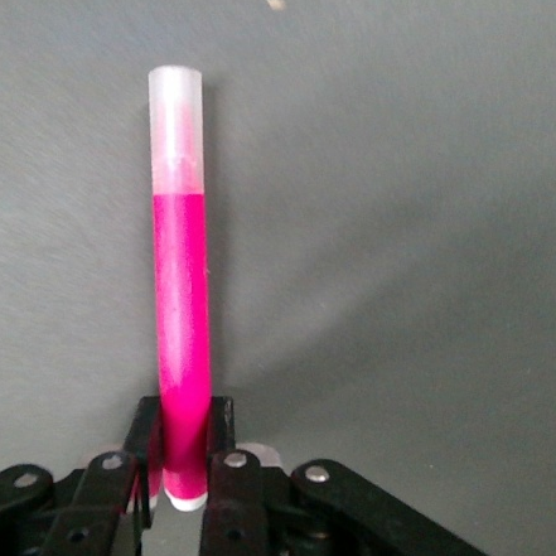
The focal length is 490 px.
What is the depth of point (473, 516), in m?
0.175
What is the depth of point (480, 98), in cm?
15.8
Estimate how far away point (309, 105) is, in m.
0.157
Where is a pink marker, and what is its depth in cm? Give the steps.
Pixel: (180, 309)
Edge pixels: (175, 67), (188, 510)
Apparent size = √((188 − 175)² + (510 − 67)²) = 443 px
Physical size ≈ 12.8 cm
Distance from the camera = focal length × physical size / apparent size = 490 × 12.8 / 443 = 14.2 cm
